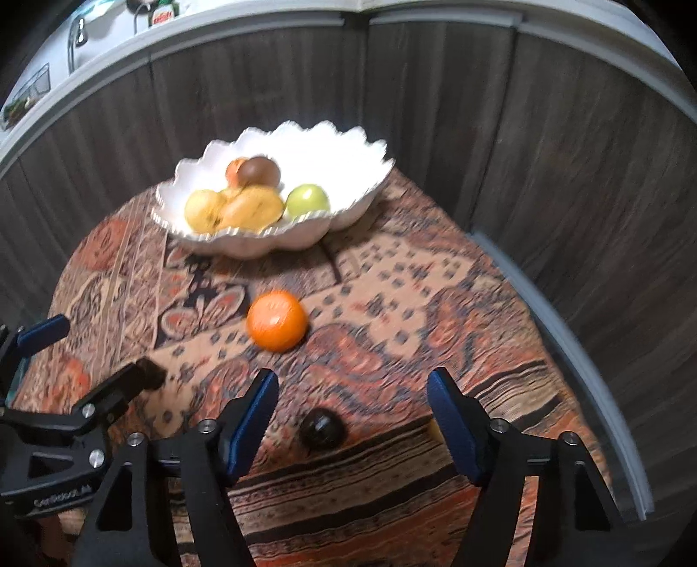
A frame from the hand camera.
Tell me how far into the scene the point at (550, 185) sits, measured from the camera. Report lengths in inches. 8.8in
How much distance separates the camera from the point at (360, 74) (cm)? 44.6cm
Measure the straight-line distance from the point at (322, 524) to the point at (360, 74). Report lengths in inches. 28.2in
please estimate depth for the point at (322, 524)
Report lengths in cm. 12.2cm
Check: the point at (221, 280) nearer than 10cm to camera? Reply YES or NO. NO
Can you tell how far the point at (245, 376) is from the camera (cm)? 18.5cm
